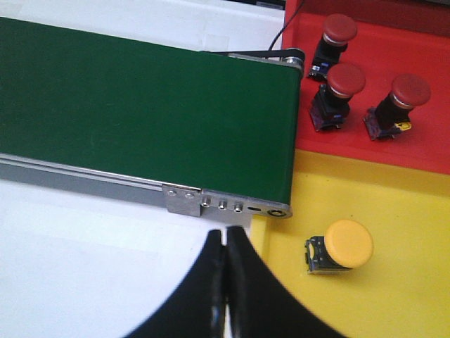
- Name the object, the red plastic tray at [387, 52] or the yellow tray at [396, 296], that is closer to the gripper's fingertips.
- The yellow tray.
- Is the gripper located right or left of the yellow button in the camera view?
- Left.
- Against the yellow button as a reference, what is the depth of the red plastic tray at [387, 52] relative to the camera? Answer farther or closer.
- Farther.
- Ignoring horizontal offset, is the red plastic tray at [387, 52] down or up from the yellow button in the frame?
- Up.
